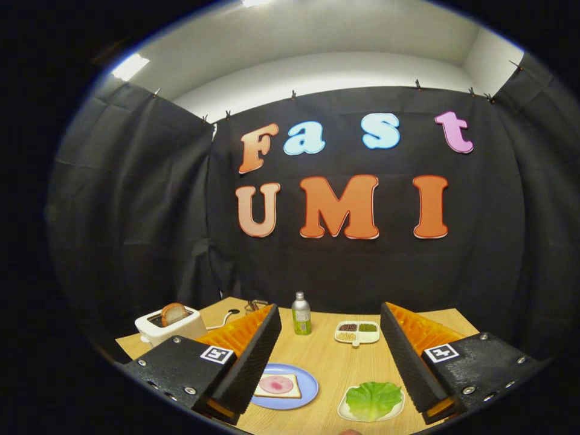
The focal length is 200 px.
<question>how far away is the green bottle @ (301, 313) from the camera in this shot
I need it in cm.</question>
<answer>about 61.8 cm</answer>
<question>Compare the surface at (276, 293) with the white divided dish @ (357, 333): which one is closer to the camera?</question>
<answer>the white divided dish @ (357, 333)</answer>
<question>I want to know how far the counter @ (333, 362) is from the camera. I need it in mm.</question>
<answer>about 417 mm</answer>
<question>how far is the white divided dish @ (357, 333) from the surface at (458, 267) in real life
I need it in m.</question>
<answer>about 0.575 m</answer>
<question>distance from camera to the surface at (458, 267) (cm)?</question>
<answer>about 62.4 cm</answer>
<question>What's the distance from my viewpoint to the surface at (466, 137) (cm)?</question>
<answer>about 63.1 cm</answer>
